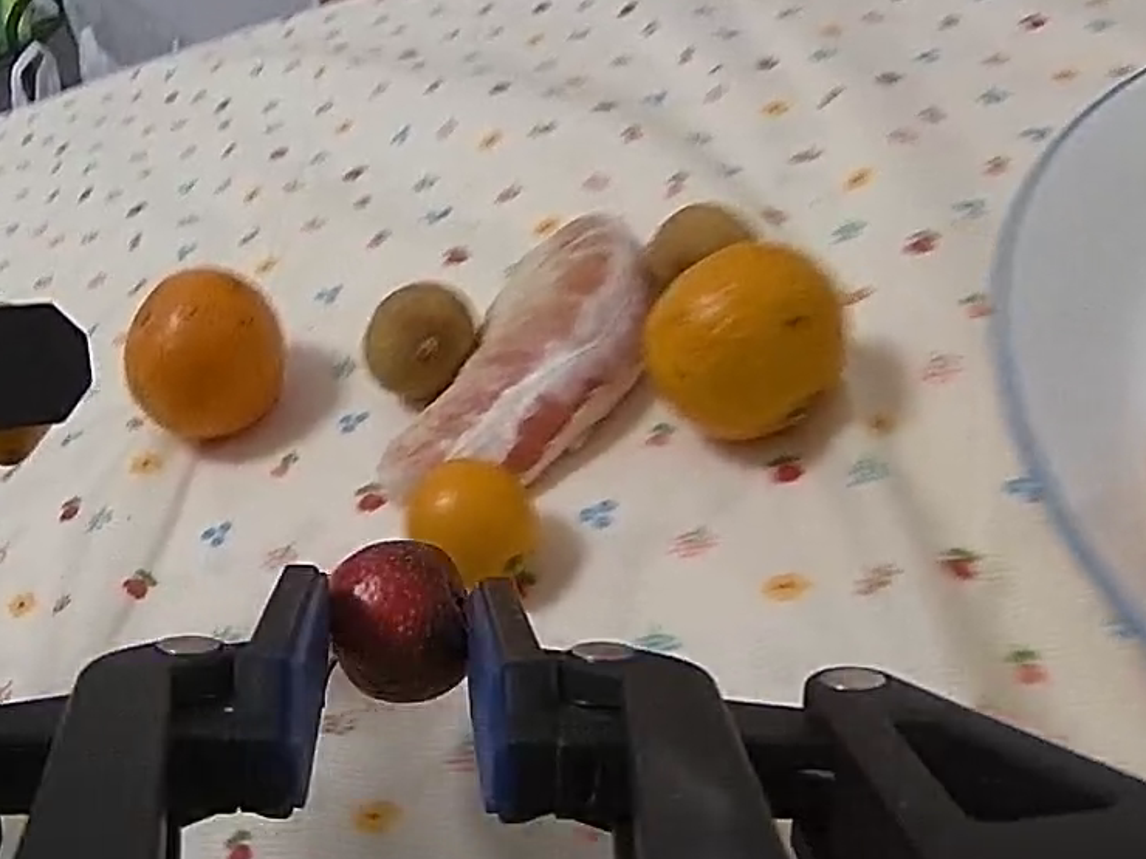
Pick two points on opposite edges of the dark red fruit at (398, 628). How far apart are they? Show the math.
True size ≈ 1.9 cm
Opposite edges: (396, 540), (400, 703)
Size in pixels = √((400 − 396)² + (703 − 540)²) = 163 px
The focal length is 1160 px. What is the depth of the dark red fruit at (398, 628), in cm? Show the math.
Distance = focal length × true size ÷ size in pixels = 1160 × 1.9 ÷ 163 = 13.5 cm
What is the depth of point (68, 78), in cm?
183.2
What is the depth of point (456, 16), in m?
0.47
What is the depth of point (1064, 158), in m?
0.20
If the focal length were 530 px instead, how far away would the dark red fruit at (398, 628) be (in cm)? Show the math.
Distance = focal length × true size ÷ size in pixels = 530 × 1.9 ÷ 163 = 6.2 cm
